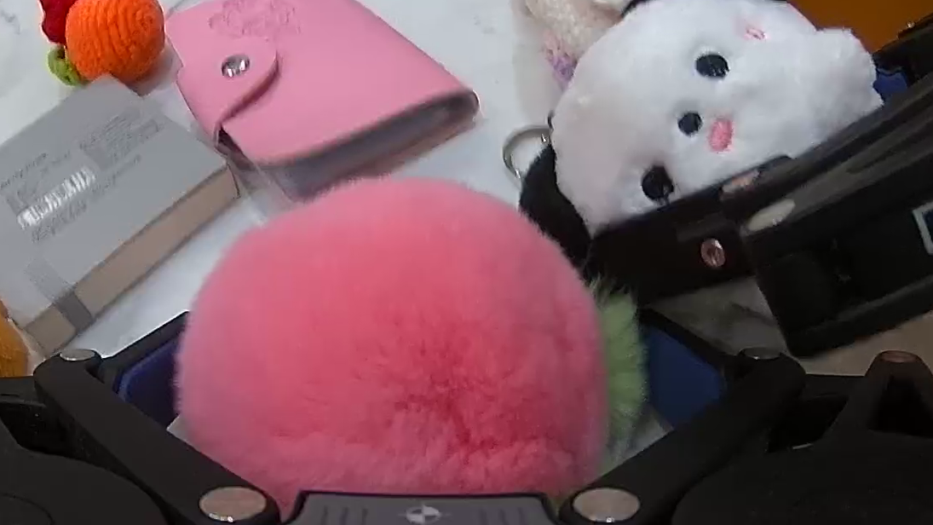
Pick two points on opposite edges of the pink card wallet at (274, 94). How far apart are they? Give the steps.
Real span ≈ 7.9 cm
Opposite edges: (196, 124), (412, 42)
Span in the image = sqrt((412 - 196)^2 + (124 - 42)^2) = 231 px
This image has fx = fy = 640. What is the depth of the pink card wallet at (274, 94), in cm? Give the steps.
Depth = focal length * real span / span in the image = 640 * 7.9 / 231 = 21.9 cm
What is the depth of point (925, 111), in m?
0.073
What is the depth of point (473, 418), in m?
0.088
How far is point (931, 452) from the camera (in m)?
0.055
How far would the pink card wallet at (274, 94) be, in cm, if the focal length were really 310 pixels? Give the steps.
Depth = focal length * real span / span in the image = 310 * 7.9 / 231 = 10.6 cm
